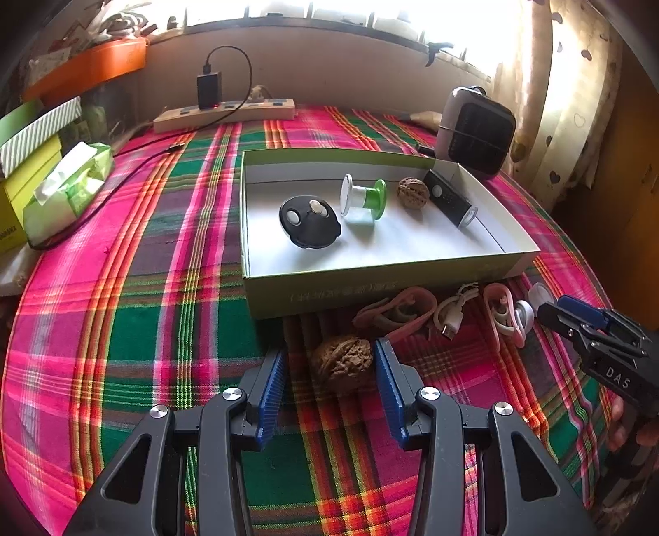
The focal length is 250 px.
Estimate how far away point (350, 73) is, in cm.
43.0
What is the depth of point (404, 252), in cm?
18.4
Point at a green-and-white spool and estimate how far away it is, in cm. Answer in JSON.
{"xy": [365, 200], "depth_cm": 19.0}
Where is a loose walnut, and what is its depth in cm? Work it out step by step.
Pixel: (341, 362)
Edge pixels: (311, 372), (373, 358)
Size in pixels = √((373 − 311)² + (372 − 358)²) = 64 px
True size ≈ 2.9 cm
Depth = focal length × true size ÷ size in pixels = 250 × 2.9 ÷ 64 = 11.3 cm
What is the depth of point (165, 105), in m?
0.376
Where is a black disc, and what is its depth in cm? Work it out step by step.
Pixel: (310, 221)
Edge pixels: (294, 196), (325, 247)
Size in pixels = √((325 − 294)² + (247 − 196)²) = 60 px
True size ≈ 4.0 cm
Depth = focal length × true size ÷ size in pixels = 250 × 4.0 ÷ 60 = 16.7 cm
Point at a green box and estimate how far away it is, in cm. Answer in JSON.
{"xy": [371, 285], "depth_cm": 13.5}
